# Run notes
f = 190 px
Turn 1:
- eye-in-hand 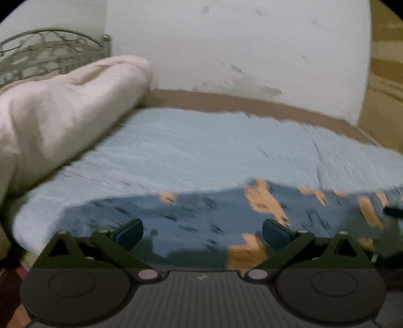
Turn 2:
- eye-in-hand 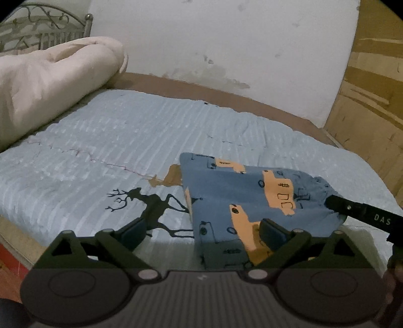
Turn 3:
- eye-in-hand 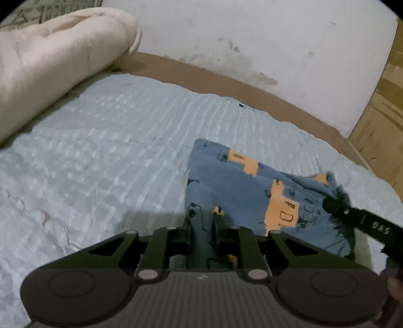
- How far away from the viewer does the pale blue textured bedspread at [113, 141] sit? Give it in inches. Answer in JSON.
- {"answer_in": 9.7}
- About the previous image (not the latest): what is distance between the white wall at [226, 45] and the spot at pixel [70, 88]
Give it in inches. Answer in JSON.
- {"answer_in": 48.7}
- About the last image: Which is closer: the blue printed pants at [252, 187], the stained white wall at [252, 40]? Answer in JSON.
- {"answer": "blue printed pants"}
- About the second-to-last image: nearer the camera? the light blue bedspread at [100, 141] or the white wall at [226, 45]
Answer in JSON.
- {"answer": "light blue bedspread"}
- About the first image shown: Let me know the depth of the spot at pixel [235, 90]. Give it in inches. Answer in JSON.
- {"answer_in": 53.6}
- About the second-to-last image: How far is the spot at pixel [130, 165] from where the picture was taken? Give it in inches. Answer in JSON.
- {"answer_in": 10.9}
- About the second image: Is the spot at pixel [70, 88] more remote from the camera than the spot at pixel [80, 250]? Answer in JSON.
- {"answer": true}
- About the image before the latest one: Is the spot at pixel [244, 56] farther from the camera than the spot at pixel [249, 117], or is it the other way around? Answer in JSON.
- {"answer": "spot at pixel [244, 56]"}
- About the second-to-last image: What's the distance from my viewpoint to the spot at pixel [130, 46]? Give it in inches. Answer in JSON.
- {"answer_in": 49.4}
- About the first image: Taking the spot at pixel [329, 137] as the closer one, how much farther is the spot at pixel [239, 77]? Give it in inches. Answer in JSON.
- {"answer_in": 31.6}
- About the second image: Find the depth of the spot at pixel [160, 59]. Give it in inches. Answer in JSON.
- {"answer_in": 51.6}
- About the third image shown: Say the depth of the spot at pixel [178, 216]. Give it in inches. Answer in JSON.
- {"answer_in": 7.2}
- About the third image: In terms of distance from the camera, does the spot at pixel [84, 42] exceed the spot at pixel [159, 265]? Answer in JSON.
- {"answer": true}
